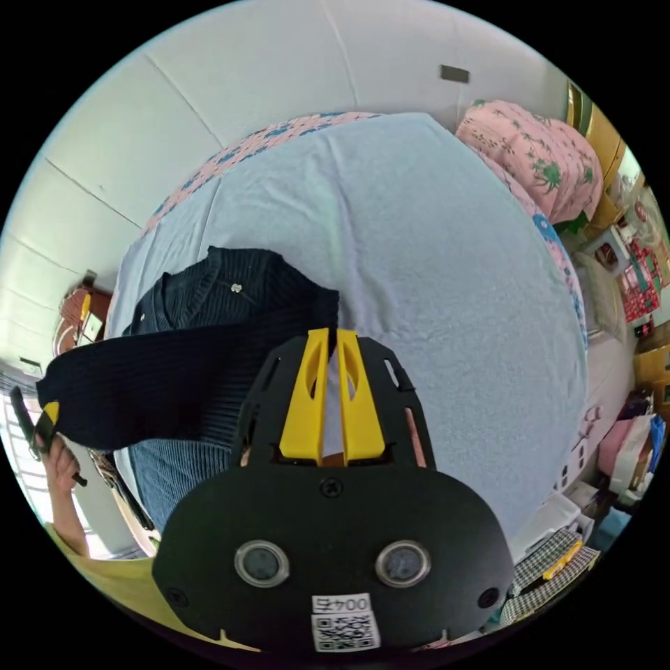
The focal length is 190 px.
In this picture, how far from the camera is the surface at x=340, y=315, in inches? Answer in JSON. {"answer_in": 8.9}
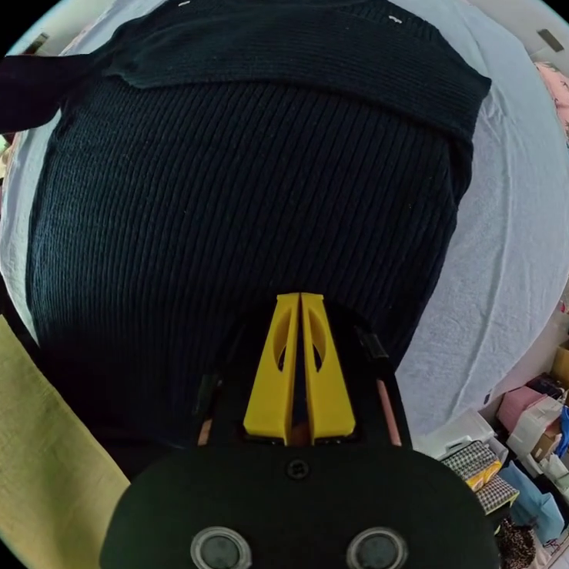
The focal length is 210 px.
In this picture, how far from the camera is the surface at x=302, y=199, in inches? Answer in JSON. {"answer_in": 7.2}
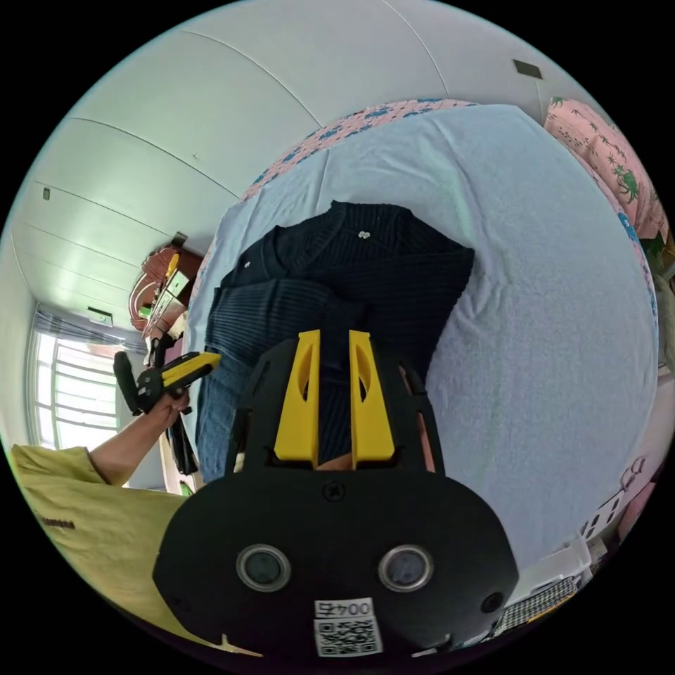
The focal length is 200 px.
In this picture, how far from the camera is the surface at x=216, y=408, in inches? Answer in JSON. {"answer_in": 17.1}
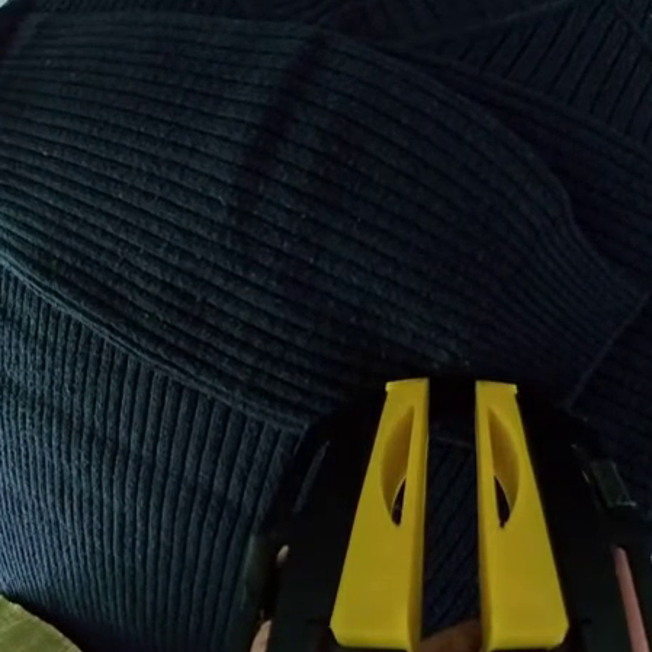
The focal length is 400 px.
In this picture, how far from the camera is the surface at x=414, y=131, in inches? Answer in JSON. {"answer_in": 6.6}
